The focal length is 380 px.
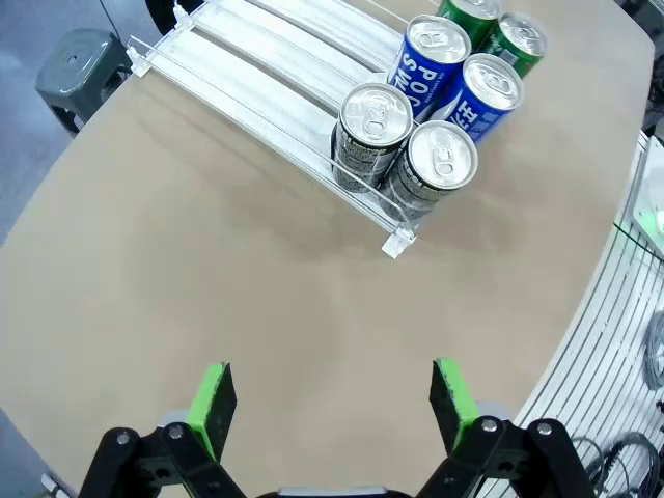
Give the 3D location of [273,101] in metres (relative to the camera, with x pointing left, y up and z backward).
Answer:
(0.064, 0.159, -0.373)

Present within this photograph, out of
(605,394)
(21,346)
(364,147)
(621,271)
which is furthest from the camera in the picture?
(621,271)

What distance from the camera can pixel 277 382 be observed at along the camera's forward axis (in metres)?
0.339

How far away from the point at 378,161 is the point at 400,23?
10.21 inches

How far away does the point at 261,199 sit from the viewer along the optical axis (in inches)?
14.26

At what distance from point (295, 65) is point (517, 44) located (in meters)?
0.237

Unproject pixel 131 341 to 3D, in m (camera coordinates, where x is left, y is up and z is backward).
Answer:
(0.204, -0.091, -0.331)

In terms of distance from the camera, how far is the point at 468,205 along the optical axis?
14.92 inches

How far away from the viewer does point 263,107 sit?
371mm

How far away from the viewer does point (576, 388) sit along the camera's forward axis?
49.4 cm

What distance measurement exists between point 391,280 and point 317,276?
72 millimetres

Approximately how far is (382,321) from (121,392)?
27.7cm

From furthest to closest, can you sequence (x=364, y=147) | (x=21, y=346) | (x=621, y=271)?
1. (x=621, y=271)
2. (x=21, y=346)
3. (x=364, y=147)

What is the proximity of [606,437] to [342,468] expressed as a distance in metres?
0.523

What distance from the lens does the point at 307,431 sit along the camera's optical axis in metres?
0.334

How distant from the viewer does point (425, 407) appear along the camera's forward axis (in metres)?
0.346

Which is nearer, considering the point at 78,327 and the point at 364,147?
the point at 364,147

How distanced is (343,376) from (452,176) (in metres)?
0.209

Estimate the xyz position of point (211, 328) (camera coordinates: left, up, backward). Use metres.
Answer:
(0.117, -0.074, -0.341)

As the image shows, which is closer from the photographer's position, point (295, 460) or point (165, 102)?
point (295, 460)

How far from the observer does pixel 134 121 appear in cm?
36.3

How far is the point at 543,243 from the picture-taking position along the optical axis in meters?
0.381

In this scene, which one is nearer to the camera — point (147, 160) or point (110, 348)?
point (110, 348)
